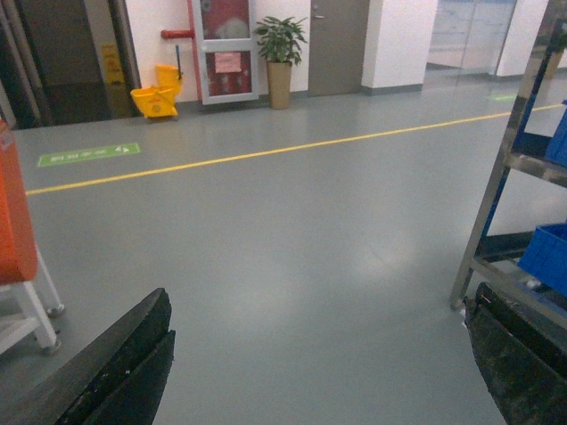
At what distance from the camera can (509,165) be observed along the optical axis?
1.13m

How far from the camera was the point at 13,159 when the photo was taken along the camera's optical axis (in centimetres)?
102.3

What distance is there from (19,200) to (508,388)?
4.046ft

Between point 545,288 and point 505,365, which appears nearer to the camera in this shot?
point 505,365

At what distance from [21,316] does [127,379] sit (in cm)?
147.0

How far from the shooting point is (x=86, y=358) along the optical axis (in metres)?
0.07

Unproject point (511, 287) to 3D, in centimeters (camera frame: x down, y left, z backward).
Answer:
(26.0, -78.6, -121.5)

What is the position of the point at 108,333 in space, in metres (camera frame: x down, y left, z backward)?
(0.027, 0.039, -0.079)

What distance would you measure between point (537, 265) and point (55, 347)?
1.75 m

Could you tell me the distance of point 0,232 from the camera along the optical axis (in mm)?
944

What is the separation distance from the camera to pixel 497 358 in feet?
0.28

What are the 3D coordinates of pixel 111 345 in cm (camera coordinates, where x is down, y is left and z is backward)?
(2.8, 3.6, -7.6)

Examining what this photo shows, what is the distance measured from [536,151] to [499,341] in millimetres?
1326

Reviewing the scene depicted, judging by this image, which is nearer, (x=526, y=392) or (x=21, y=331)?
(x=526, y=392)

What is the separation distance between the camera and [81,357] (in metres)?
0.07

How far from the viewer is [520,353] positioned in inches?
3.01

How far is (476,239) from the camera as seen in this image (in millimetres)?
1303

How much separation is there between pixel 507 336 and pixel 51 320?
173.1 cm

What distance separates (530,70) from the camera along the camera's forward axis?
1.03 meters

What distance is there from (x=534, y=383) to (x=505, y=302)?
20 millimetres

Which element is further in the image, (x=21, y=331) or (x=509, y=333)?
(x=21, y=331)
